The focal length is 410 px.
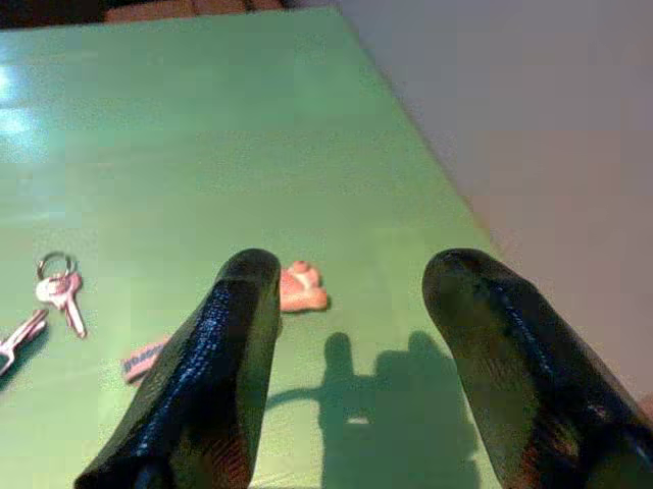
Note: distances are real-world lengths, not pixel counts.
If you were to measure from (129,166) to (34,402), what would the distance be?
18.0cm

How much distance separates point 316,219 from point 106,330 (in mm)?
150

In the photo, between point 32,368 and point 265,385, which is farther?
point 32,368

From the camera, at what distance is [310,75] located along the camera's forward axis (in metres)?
0.41

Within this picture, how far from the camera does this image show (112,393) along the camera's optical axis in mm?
216

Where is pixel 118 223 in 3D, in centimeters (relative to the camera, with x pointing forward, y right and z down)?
(28.6, -14.3, -1.3)

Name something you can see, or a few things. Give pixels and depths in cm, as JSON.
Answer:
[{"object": "tagged key", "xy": [142, 359], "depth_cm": 22.3}]

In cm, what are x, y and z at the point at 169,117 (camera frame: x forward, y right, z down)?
(36.2, -13.6, -11.0)

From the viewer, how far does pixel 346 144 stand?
13.69 inches

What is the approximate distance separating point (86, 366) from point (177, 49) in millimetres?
347

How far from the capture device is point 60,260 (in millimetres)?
265

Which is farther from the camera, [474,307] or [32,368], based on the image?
[32,368]

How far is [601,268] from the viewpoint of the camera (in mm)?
199

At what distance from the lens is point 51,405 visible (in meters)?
0.21

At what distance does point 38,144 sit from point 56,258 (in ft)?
0.42

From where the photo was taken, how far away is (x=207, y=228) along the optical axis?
0.29m

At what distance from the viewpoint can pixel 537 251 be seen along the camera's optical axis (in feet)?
0.80

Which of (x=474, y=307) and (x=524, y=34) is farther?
(x=524, y=34)
